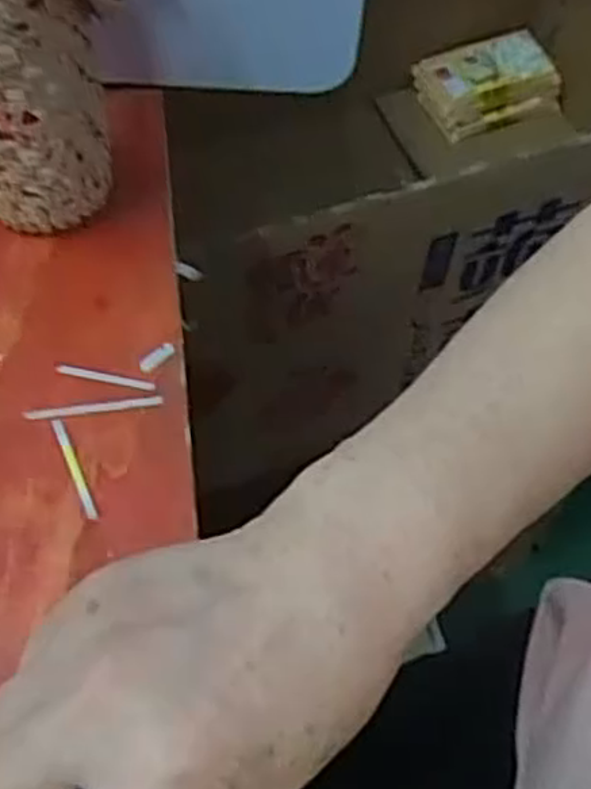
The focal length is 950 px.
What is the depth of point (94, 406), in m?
0.357
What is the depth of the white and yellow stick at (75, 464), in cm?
34.4
